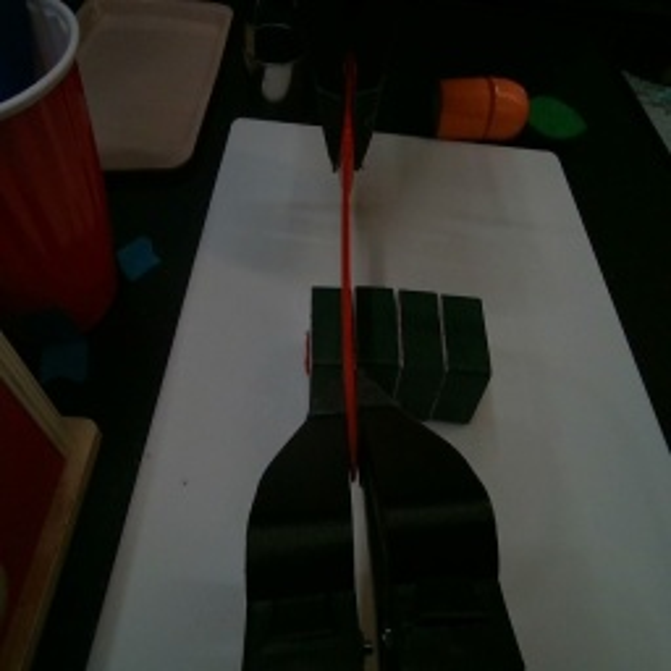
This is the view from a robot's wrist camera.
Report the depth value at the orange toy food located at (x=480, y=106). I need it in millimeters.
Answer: Approximately 333 mm
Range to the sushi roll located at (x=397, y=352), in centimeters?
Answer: Approximately 18.0 cm
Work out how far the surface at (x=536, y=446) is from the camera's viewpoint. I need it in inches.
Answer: Approximately 8.2 in
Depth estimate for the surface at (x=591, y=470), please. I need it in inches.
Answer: Approximately 8.1 in
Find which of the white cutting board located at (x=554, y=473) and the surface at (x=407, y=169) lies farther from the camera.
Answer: The surface at (x=407, y=169)
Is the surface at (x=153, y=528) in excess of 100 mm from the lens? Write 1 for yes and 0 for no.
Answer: 1
